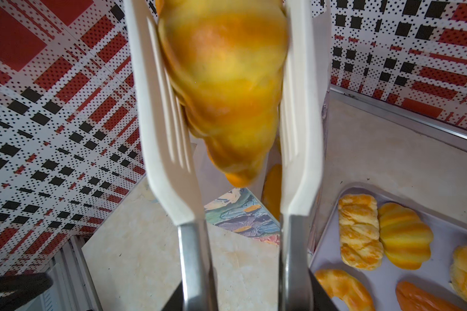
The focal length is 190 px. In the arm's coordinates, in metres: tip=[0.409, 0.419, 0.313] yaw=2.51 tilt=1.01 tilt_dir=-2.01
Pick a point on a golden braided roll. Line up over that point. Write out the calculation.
Golden braided roll: at (341, 286)
Going straight down, the gripper lands at: (244, 269)
Error right in the picture ≈ 0.075 m
Error up in the picture ≈ -0.018 m
Picture right, in the arm's axes = (cos(yaw), sin(yaw)) = (cos(2.51), sin(2.51)) = (-0.807, 0.590)
Picture up, in the arm's axes = (-sin(yaw), cos(yaw)) = (-0.590, -0.807)
Move = error right · picture right + error up · picture up = 0.075 · (-0.807, 0.590) + (-0.018) · (-0.590, -0.807) = (-0.050, 0.059) m
Goal = tip + move = (0.409, 0.419) + (-0.050, 0.059) = (0.359, 0.478) m
Distance to move = √((-0.050)² + 0.059²) = 0.077 m
Lined up before moving (within 0.02 m)? 0.077 ≥ 0.02, so no
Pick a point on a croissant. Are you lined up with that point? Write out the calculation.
Croissant: at (224, 41)
Going straight down, the gripper lands at: (244, 269)
Error right in the picture ≈ 0.013 m, after correcting for the viewing angle (in raw pixels, the point is left of the landing spot)
Error up in the picture ≈ 0.069 m
Picture right, in the arm's axes = (cos(yaw), sin(yaw)) = (cos(2.51), sin(2.51)) = (-0.807, 0.590)
Picture up, in the arm's axes = (-sin(yaw), cos(yaw)) = (-0.590, -0.807)
Move = error right · picture right + error up · picture up = 0.013 · (-0.807, 0.590) + 0.069 · (-0.590, -0.807) = (-0.051, -0.048) m
Goal = tip + move = (0.409, 0.419) + (-0.051, -0.048) = (0.358, 0.371) m
Distance to move = √((-0.051)² + (-0.048)²) = 0.070 m
Lined up (within 0.02 m)? 0.070 ≥ 0.02, so no
